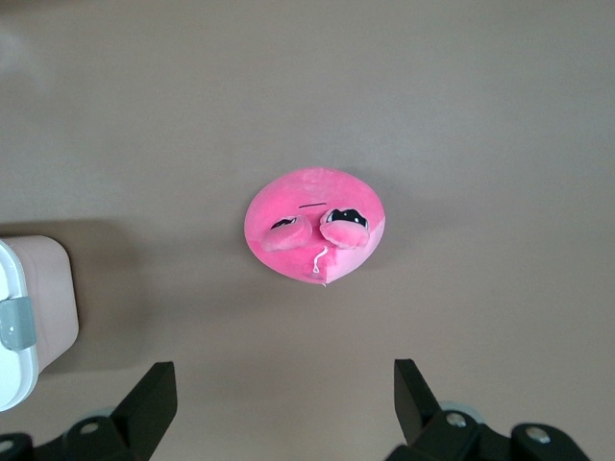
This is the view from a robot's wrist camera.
Q1. Is the toy beyond where the jaws end up after a 17cm advance along their pointing direction?
A1. Yes.

Q2. Is the robot's tool lined up with the toy, allowing 2cm of error?
A2. No.

